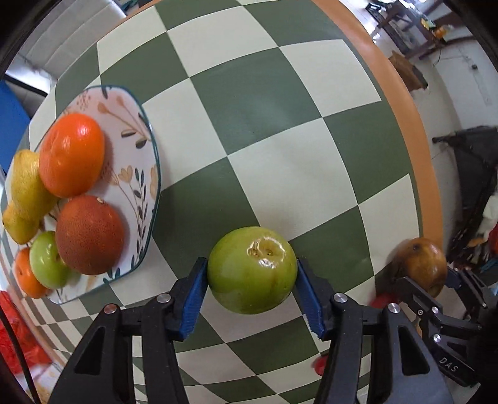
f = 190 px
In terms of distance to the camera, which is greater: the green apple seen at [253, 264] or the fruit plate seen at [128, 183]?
the fruit plate
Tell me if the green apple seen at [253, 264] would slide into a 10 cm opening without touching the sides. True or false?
true
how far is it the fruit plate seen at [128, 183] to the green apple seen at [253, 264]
10.7 cm
